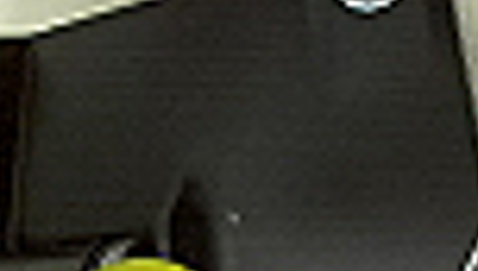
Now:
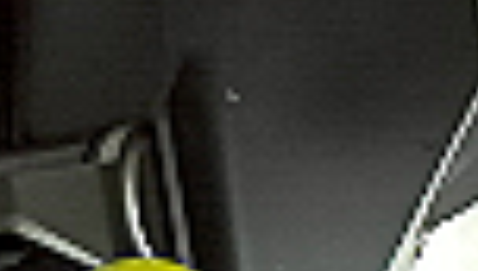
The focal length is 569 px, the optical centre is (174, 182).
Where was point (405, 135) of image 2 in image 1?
out of view
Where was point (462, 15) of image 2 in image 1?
[464, 161]
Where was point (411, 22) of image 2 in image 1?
[415, 159]
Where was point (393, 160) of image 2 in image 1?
out of view
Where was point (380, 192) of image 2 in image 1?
out of view
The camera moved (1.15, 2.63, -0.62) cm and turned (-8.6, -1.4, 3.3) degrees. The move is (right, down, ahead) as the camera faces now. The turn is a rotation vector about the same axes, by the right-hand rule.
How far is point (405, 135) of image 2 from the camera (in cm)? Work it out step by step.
In image 1: out of view, so can't triangulate
Depth ≈ 39.2 cm
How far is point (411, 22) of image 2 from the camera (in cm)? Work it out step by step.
In image 1: (415, 159)
Lens distortion: small
Without the rotation = (415, 159) rotated by (8.6, 1.4, -3.3) degrees = (432, 57)
Disparity in y = 57 - 22 = 35 px
Pixels from centre = 57 - 182 = -125 px
Depth = (focal length · move down - pixels from centre · move ahead) / disparity = (569 · 2.63 - (-125) · (-0.62)) / 35 = (1496.47 - 77.5) / 35 = 1418.97 / 35 = 40.5 cm
